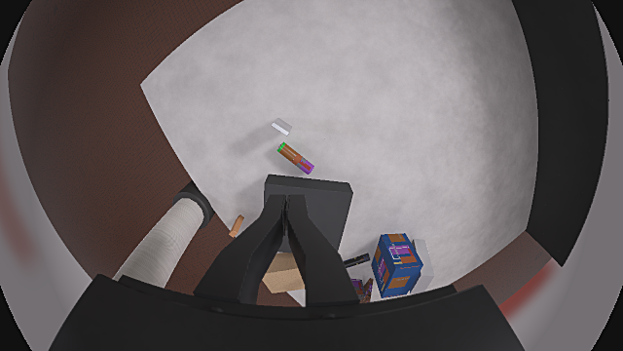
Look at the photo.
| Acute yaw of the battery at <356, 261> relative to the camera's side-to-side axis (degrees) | 22 |
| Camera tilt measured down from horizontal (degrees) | 67 |
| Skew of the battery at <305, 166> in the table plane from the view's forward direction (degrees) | 47 |
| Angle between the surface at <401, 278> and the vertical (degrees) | 90 |
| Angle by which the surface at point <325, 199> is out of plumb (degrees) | 90 |
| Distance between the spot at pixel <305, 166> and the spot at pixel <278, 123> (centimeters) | 8.4 |
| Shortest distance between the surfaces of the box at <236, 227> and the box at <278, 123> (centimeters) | 19.3 |
